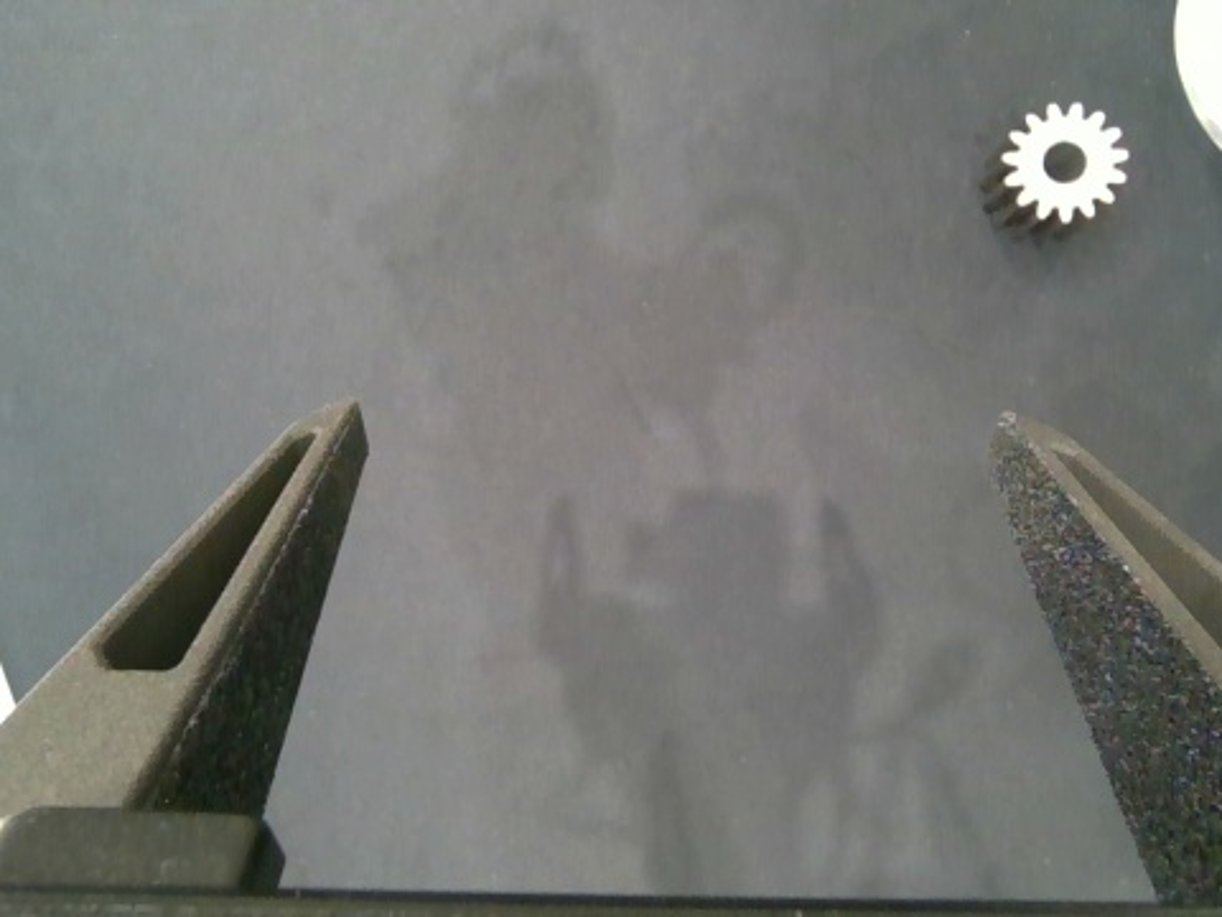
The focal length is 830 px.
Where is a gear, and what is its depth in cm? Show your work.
Position in the image: (1057, 174)
Edge pixels: (1049, 105), (1060, 227)
Apparent span = sqrt((1060 - 1049)^2 + (227 - 105)^2) = 122 px
Physical span: about 4.3 cm
Depth = focal length * physical span / apparent span = 830 * 4.3 / 122 = 29.3 cm
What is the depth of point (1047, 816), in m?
0.31
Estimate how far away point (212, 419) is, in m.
0.34
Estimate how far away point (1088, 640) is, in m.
0.10
